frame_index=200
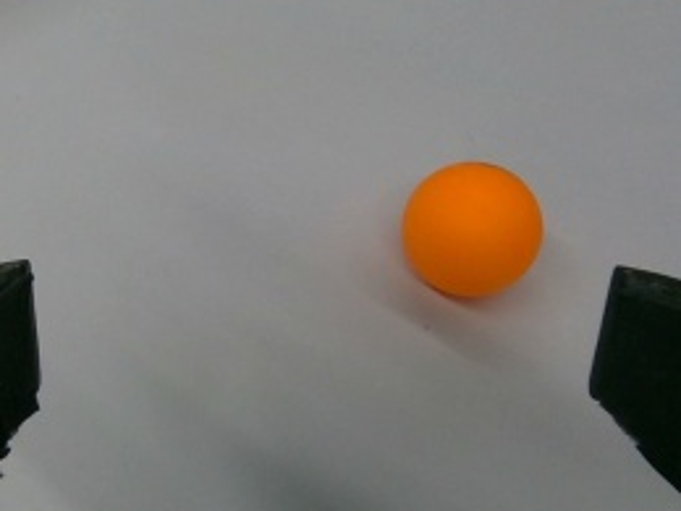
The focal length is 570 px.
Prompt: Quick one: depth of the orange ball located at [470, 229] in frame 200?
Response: About 16.6 cm.

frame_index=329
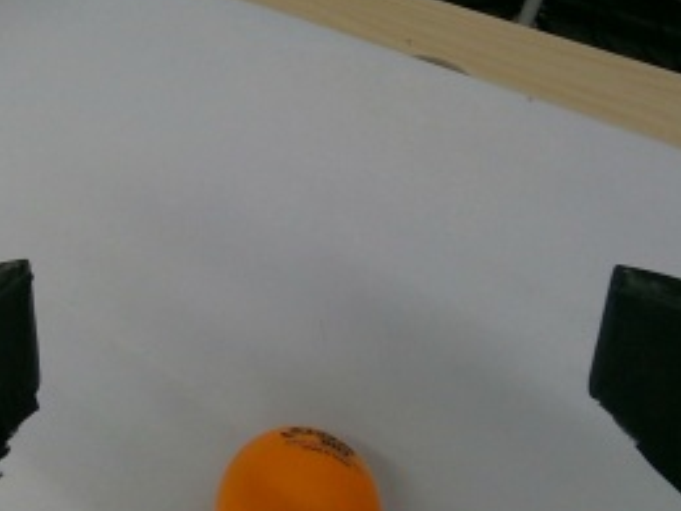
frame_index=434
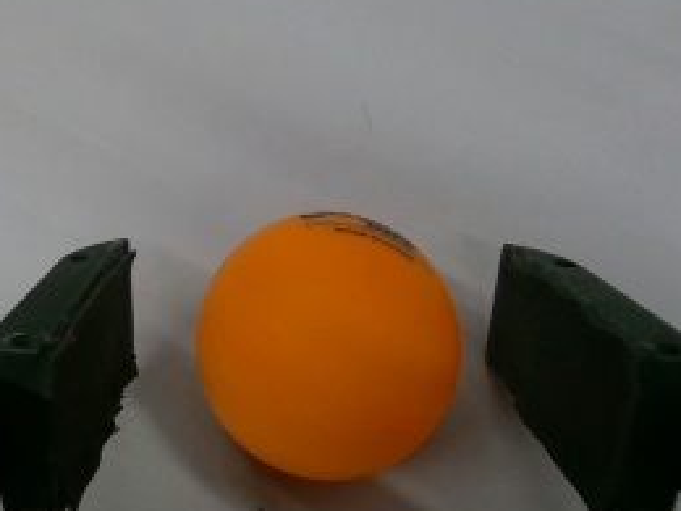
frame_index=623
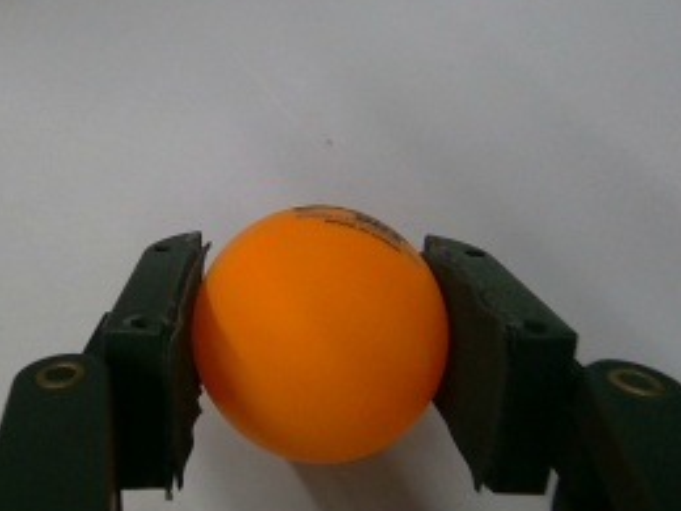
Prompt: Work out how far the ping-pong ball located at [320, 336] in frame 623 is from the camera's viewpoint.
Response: About 6.5 cm.

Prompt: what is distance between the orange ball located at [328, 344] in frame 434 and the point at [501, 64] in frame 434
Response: About 9.3 cm.

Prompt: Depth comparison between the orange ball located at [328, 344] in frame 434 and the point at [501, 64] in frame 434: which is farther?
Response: The point at [501, 64] in frame 434.

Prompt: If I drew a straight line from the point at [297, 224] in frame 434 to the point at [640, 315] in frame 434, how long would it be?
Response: About 4.5 cm.

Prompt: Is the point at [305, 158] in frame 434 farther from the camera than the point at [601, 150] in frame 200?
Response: No.

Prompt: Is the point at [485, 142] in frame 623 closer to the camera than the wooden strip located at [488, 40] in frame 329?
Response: Yes.

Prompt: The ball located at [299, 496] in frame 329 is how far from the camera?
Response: About 13.1 cm.

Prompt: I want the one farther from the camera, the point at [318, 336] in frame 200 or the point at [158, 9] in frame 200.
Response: The point at [158, 9] in frame 200.

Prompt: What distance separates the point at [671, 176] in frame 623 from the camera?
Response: About 14.8 cm.

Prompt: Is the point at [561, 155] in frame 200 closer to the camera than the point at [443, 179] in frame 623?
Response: No.

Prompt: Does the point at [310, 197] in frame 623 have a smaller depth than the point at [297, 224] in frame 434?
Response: No.

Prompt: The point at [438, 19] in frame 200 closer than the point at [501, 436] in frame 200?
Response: No.

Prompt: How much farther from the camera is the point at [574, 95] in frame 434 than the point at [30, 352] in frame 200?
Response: 6.8 cm.

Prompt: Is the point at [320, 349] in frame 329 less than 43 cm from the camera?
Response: Yes.

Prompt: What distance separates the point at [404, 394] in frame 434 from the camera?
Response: About 8.1 cm.

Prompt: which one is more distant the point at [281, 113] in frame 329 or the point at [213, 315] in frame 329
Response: The point at [281, 113] in frame 329.

